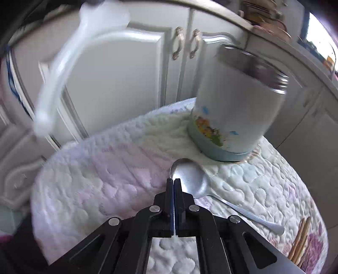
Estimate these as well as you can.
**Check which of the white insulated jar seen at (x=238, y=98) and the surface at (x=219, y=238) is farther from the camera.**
white insulated jar seen at (x=238, y=98)

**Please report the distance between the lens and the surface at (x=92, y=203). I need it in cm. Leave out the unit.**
11.4

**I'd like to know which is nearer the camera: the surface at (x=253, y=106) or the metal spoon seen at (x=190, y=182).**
surface at (x=253, y=106)

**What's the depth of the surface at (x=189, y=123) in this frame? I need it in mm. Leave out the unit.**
180

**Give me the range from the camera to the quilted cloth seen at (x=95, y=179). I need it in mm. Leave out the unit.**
129

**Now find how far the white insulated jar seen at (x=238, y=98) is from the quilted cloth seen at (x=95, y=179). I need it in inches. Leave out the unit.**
6.6

